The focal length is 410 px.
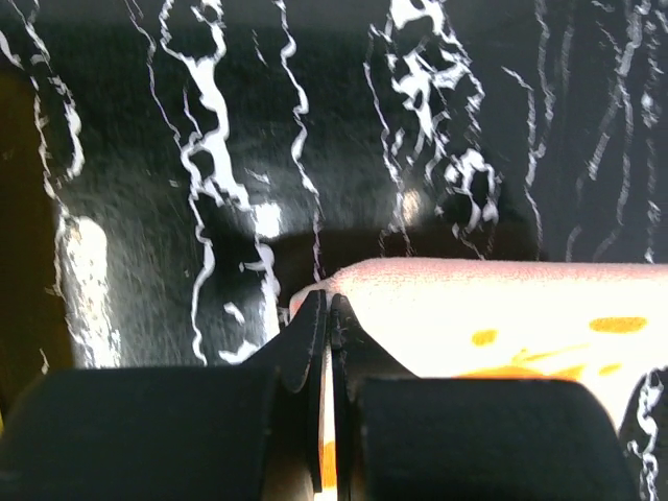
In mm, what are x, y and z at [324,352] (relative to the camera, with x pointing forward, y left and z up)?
(95, 3, -23)

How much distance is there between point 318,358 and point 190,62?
13.4 centimetres

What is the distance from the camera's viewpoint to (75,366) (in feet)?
0.573

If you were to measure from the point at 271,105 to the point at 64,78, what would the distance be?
0.077 m

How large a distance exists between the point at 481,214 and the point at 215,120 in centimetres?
14.6

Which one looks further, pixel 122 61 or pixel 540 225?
pixel 540 225

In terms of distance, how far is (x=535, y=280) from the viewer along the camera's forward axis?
17.3 centimetres

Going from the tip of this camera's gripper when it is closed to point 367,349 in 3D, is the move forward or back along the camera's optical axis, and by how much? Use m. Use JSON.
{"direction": "back", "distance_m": 0.056}

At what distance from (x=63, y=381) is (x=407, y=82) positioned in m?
0.194

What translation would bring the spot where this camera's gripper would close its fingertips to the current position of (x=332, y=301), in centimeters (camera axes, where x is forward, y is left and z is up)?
(-1.3, -0.1, 0.4)

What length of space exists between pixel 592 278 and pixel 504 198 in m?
0.067

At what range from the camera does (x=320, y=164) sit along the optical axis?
187 mm

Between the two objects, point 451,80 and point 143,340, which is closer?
point 143,340

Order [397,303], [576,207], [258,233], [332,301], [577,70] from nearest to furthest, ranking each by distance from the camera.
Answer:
[332,301], [397,303], [258,233], [577,70], [576,207]

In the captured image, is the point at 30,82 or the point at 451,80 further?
the point at 451,80

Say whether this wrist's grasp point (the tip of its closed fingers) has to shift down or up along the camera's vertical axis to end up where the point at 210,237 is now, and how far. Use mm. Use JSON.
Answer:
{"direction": "up", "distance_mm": 27}

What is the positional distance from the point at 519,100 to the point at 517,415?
0.226 meters

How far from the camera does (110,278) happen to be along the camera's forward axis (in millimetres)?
167

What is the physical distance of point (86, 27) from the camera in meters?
0.147

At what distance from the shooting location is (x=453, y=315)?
0.570 feet

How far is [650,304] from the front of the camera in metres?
0.187

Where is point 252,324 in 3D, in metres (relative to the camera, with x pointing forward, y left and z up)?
(0.192, 0.039, -0.033)

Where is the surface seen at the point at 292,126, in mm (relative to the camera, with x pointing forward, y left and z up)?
(180, 19, 56)

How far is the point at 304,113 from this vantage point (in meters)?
0.180

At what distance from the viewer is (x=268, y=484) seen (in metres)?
0.042

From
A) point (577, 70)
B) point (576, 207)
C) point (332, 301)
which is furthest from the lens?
point (576, 207)

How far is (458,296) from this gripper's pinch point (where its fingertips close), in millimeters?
57
